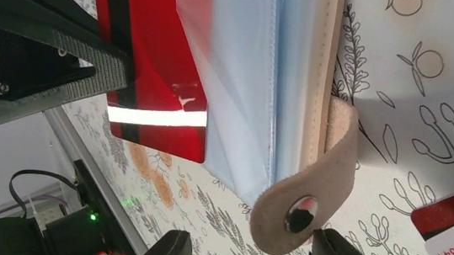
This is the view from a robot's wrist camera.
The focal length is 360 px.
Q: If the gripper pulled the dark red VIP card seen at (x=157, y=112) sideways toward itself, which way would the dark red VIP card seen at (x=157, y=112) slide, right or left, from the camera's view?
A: right
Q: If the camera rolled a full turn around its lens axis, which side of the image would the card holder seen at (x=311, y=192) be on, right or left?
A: right
